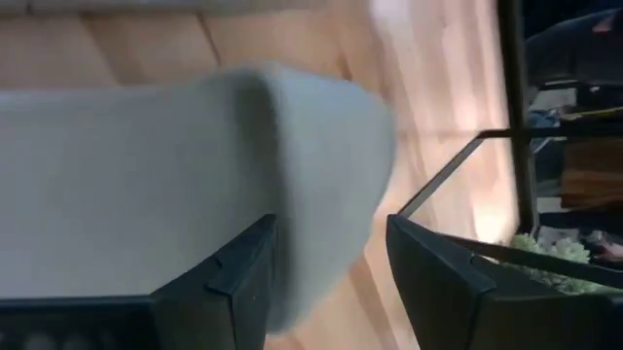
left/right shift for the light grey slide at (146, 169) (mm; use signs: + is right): -78
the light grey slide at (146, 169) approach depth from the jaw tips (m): 0.026
